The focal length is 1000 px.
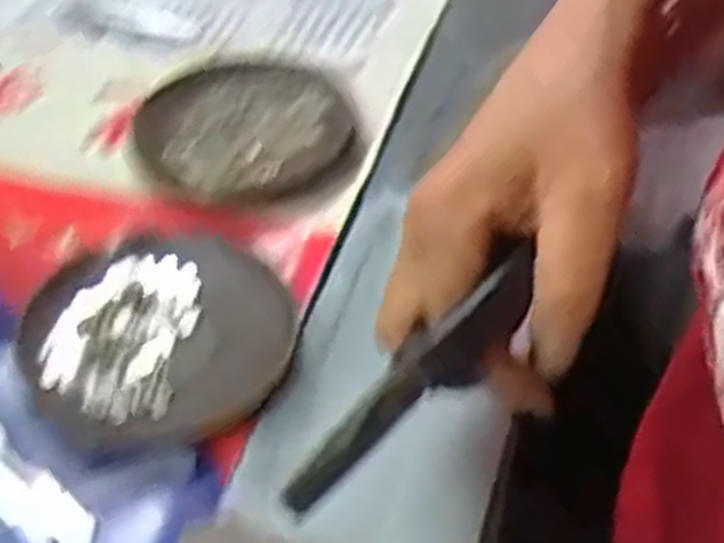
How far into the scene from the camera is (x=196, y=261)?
17.70 inches

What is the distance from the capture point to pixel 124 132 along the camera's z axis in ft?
1.744

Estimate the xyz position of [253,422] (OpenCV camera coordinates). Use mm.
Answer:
(-42, 59, 388)

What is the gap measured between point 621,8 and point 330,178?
0.620 feet

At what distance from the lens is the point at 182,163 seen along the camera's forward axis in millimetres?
500

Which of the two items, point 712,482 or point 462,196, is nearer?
point 462,196

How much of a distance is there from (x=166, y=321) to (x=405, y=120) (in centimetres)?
17.9

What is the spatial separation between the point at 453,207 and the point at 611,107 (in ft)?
0.203

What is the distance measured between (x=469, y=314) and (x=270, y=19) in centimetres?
33.9

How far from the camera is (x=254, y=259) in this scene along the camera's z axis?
0.457m

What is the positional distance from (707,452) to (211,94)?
30.8 centimetres

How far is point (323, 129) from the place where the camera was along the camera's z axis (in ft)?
1.690

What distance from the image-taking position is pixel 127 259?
438mm

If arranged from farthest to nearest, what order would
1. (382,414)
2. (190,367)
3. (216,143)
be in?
(216,143), (190,367), (382,414)

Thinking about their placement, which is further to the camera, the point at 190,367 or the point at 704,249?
the point at 190,367

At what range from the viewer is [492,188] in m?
0.316

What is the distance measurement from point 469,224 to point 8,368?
214mm

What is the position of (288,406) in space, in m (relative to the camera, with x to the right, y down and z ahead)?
(-0.029, 0.053, 0.393)

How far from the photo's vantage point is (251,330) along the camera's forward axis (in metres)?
0.430

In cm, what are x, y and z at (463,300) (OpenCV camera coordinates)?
(3.2, 0.9, 31.6)

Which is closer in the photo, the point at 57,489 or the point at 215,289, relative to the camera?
the point at 57,489

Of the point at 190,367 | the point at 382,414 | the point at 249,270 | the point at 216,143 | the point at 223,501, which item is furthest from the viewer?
the point at 216,143

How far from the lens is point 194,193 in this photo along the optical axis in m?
0.481
